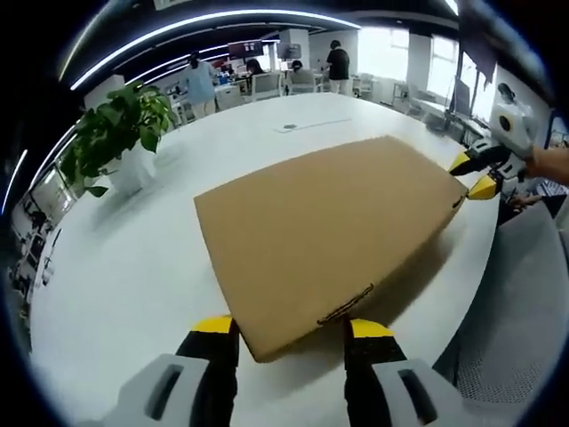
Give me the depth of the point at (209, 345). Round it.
approx. 7 centimetres
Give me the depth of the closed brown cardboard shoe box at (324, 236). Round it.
approx. 12 centimetres
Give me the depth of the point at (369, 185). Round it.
approx. 16 centimetres
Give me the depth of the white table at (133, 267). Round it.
approx. 22 centimetres
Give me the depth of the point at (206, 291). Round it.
approx. 20 centimetres
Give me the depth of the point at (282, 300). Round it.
approx. 10 centimetres
